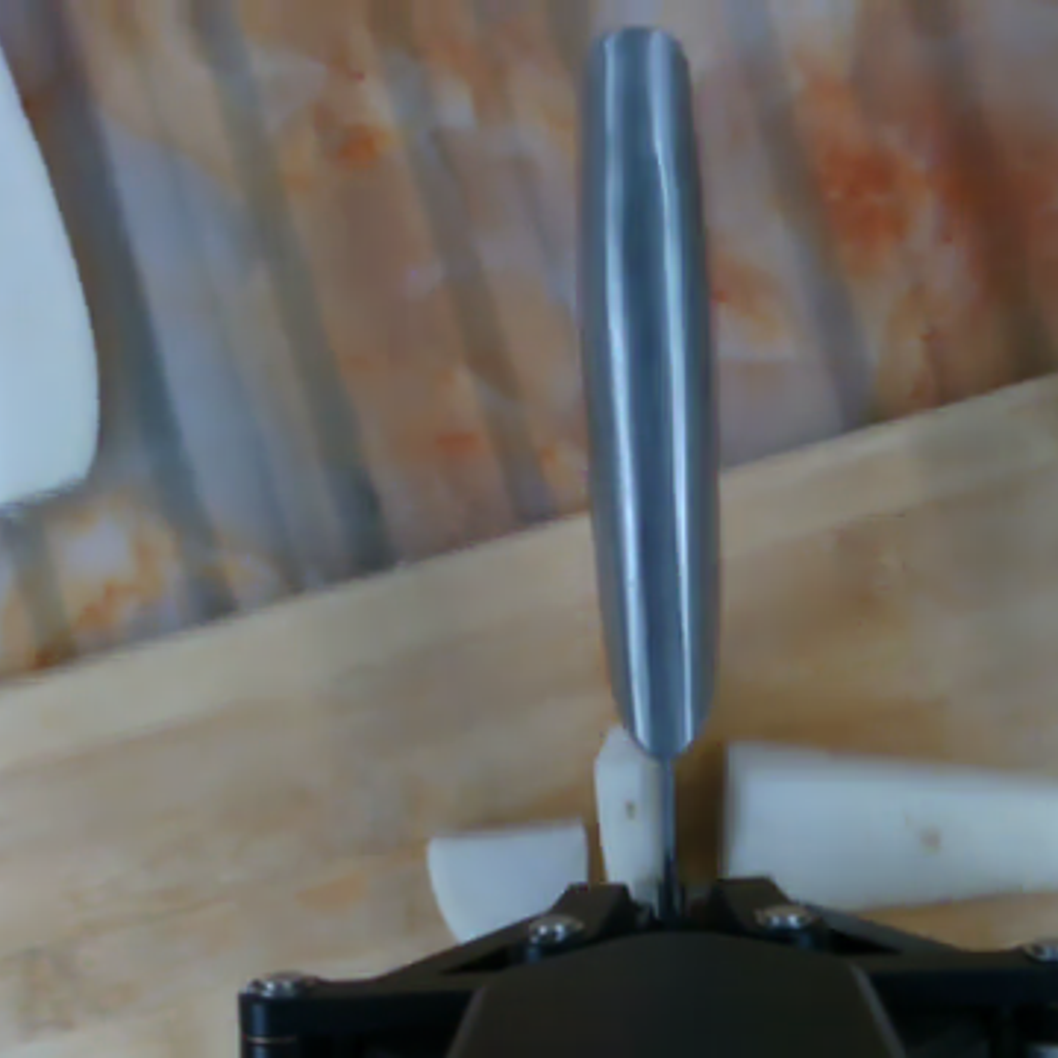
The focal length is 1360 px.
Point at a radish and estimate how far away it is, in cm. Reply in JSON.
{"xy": [877, 833], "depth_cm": 27.3}
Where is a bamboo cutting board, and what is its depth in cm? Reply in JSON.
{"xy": [1033, 592], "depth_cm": 29.0}
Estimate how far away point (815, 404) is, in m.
0.314
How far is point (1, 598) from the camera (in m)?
0.333
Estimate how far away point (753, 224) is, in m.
0.315
